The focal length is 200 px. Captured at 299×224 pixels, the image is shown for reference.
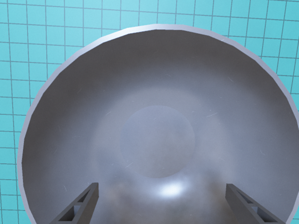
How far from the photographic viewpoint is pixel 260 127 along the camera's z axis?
15.9 centimetres

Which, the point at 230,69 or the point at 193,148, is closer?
the point at 230,69

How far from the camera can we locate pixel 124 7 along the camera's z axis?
185mm

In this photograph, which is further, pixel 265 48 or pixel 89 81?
pixel 265 48

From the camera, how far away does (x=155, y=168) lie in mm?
204

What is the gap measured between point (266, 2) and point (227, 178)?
16.7 centimetres

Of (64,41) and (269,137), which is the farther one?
(64,41)

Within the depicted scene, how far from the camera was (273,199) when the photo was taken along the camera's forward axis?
0.151 m

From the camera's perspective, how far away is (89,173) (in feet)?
0.606

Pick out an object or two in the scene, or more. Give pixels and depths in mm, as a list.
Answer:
- bowl (161, 131): 199 mm

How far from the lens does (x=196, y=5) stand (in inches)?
7.32

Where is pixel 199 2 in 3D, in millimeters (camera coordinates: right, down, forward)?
(46, -101, 186)

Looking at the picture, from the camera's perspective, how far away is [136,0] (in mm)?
184

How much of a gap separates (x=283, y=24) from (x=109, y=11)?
163 millimetres

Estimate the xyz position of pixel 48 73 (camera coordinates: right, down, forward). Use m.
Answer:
(-0.096, -0.037, 0.192)

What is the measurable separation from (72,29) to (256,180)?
0.208 metres

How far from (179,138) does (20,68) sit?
6.54 inches

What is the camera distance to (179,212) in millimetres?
193
